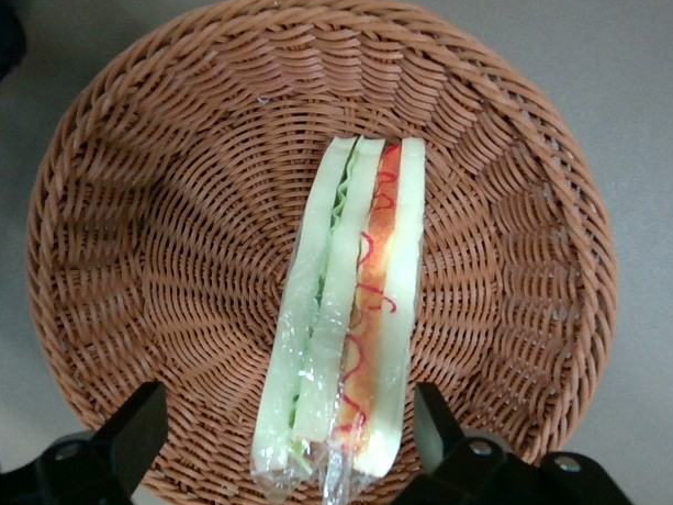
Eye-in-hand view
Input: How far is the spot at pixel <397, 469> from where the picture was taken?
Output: 0.260 meters.
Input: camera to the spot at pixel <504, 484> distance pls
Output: 0.099 meters.
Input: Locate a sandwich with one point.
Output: <346, 318>
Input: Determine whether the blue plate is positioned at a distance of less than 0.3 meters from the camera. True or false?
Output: I can't find the blue plate in this picture.
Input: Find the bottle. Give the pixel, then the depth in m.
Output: This image doesn't seem to have a bottle in it.
